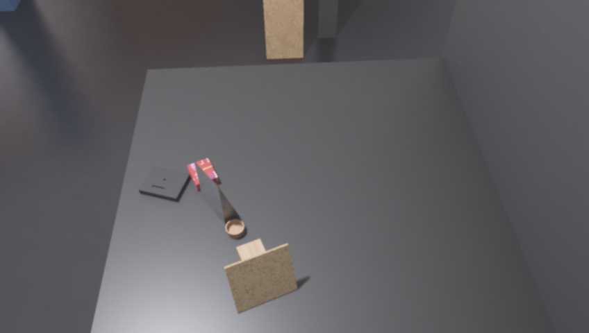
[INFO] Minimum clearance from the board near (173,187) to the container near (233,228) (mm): 129 millimeters
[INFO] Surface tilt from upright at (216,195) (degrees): 0 degrees
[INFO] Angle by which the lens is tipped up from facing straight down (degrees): 41 degrees
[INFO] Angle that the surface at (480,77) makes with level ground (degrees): 90 degrees
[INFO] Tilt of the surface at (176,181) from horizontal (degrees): 0 degrees
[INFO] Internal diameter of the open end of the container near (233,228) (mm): 33 millimeters
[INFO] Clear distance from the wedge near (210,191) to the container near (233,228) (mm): 7 millimeters
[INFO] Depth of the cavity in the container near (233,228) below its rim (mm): 13 millimeters
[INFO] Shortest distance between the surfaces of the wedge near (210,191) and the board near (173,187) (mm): 48 millimeters
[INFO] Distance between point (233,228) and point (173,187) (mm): 166 millimeters
